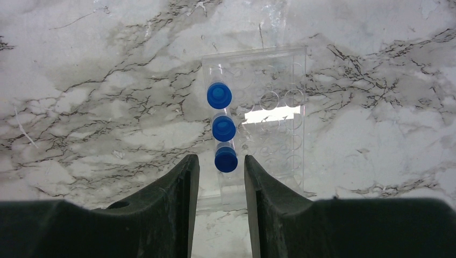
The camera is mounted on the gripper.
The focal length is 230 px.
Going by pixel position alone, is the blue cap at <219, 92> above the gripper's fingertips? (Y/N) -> Y
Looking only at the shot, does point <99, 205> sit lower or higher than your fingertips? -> lower
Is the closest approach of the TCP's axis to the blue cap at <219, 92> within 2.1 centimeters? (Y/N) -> N
